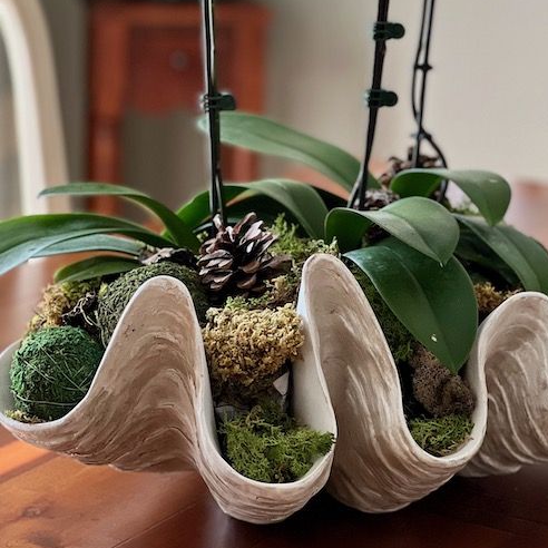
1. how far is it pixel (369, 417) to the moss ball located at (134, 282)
approx. 0.19 meters
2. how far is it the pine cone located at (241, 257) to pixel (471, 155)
approx. 2.44 meters
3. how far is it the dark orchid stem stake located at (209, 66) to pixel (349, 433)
approx. 0.30 meters
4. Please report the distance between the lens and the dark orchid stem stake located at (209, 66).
approx. 1.67 meters
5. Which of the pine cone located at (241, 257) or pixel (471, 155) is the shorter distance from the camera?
the pine cone located at (241, 257)
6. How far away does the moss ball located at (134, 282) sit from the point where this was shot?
approx. 1.59 meters
